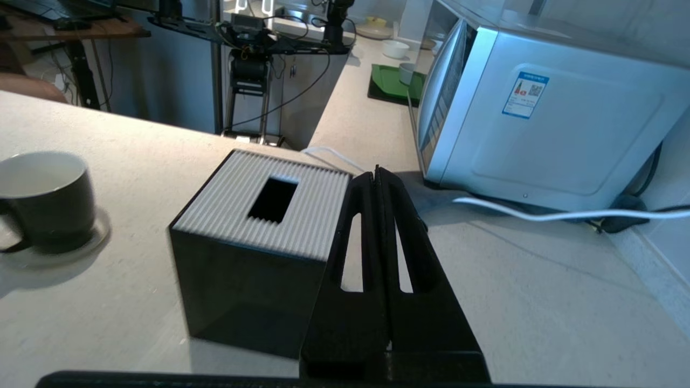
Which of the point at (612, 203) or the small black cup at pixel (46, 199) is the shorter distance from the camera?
the small black cup at pixel (46, 199)

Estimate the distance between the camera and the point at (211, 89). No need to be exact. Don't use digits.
one hundred seventy centimetres

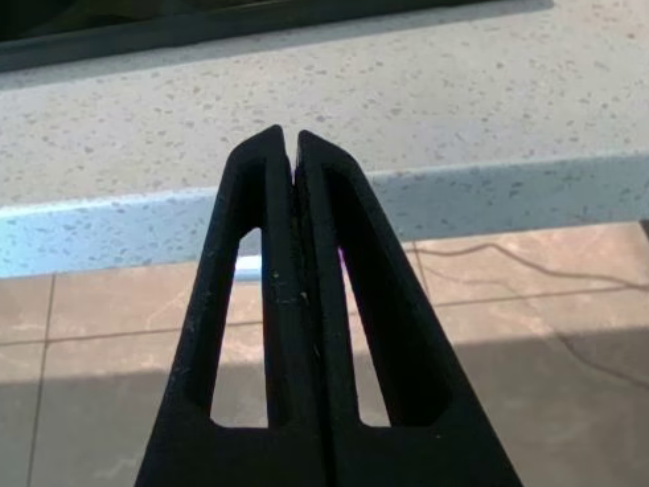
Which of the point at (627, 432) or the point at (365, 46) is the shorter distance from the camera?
the point at (365, 46)

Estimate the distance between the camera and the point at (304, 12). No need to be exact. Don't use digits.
forty centimetres

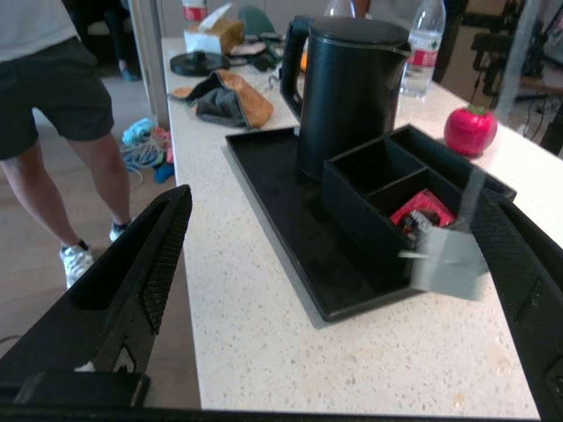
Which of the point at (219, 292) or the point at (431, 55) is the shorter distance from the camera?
the point at (219, 292)

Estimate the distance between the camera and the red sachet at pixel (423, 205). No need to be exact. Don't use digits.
thirty-nine centimetres

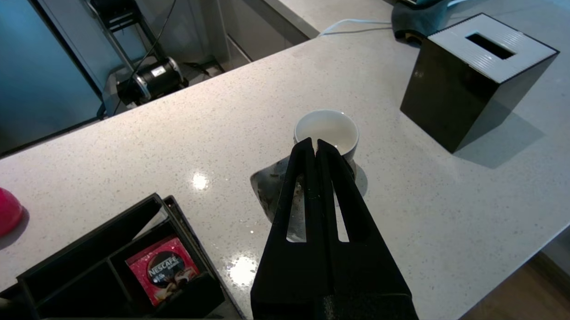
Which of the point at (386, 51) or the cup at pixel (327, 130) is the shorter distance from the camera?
the cup at pixel (327, 130)

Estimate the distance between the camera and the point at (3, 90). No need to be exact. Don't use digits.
one hundred thirty-four centimetres

